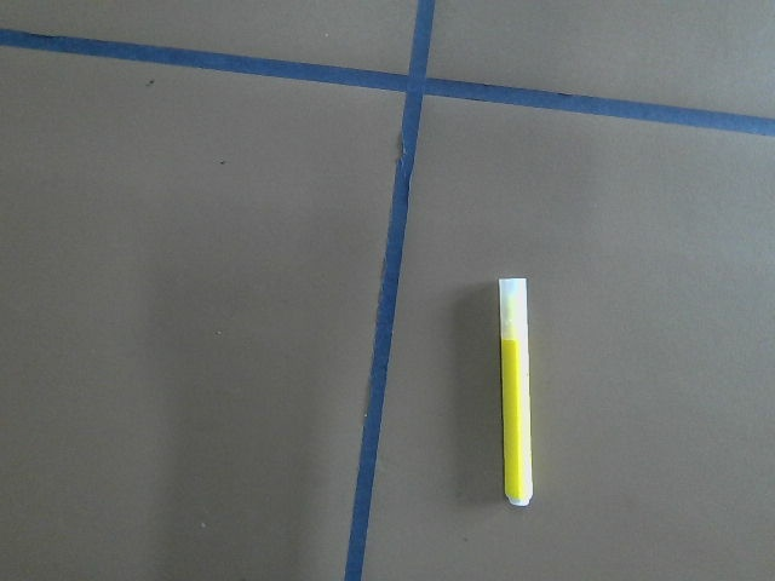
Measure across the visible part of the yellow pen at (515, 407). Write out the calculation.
Real span ≈ 13.4 cm
Edge pixels: (513, 278), (518, 504)
Span in the image = √((518 - 513)² + (504 - 278)²) = 226 px
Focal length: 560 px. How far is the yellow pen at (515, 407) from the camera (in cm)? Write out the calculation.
Distance from the camera = focal length × real span / span in the image = 560 × 13.4 / 226 = 33.2 cm
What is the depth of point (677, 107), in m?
0.34
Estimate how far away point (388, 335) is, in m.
0.34
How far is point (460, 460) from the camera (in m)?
0.34
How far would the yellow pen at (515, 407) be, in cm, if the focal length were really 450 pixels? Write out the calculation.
Distance from the camera = focal length × real span / span in the image = 450 × 13.4 / 226 = 26.7 cm
